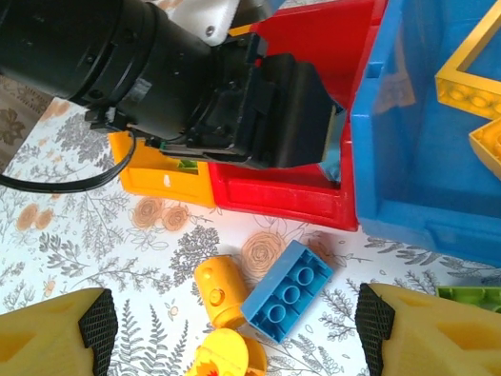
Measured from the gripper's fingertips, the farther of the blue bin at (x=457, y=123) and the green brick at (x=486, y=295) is the blue bin.
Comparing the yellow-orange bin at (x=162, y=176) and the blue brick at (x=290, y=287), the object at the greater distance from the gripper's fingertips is the yellow-orange bin.
